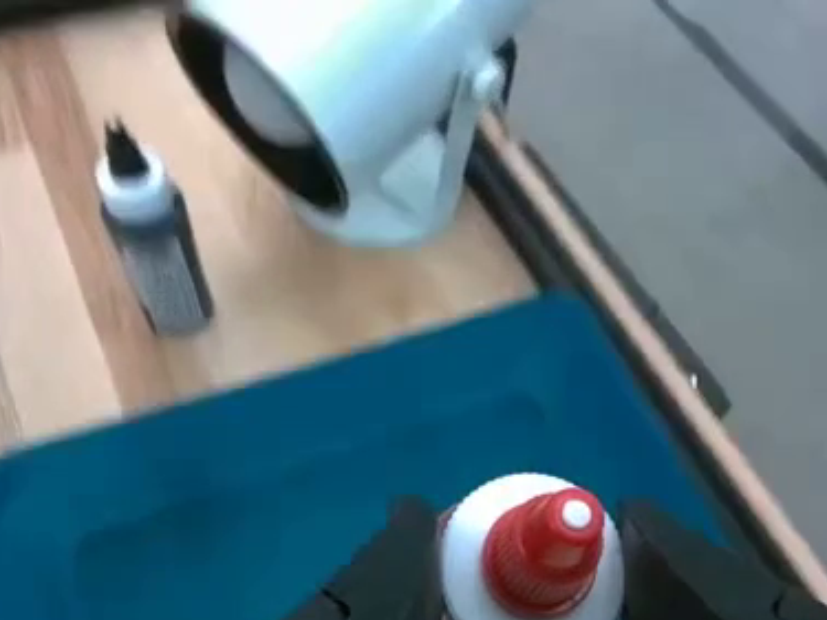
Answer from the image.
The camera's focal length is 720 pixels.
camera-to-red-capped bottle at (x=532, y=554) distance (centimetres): 8.7
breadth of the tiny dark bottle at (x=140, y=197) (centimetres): 3.2
